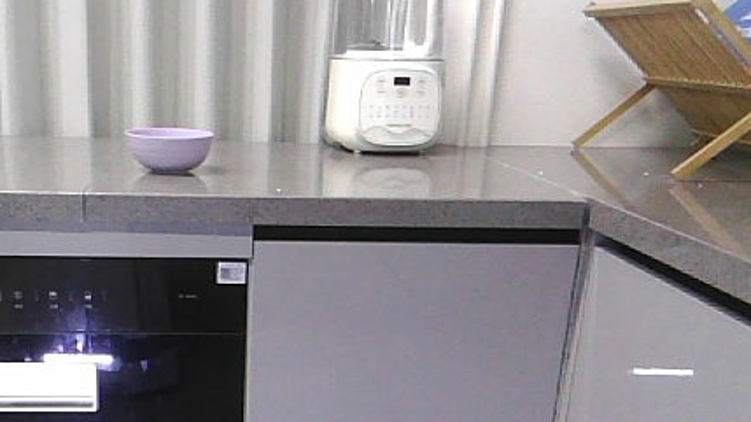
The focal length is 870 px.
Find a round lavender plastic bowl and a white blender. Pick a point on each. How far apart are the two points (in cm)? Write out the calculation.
Round lavender plastic bowl: pixel (170, 149), depth ≈ 128.4 cm
White blender: pixel (384, 44), depth ≈ 162.7 cm
Difference across the image ≈ 45.4 cm
Depth difference = 162.7 - 128.4 = 34.3 cm
Straight-line distance = √(difference across the image² + depth difference²) = √(45.4² + 34.3²) = 56.9 cm
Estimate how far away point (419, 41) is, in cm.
158.6
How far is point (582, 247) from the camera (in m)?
1.219
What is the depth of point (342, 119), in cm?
161.5
